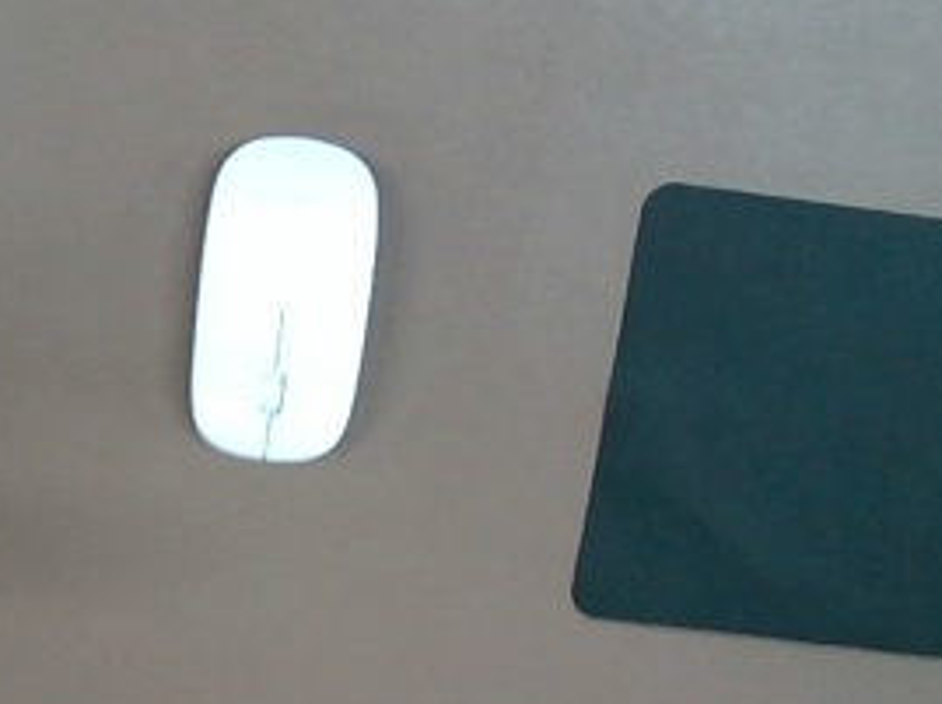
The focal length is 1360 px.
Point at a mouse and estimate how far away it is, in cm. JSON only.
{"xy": [285, 285], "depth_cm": 46.4}
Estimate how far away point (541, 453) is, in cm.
49.7
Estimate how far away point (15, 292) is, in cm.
48.2
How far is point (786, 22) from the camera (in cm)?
45.9
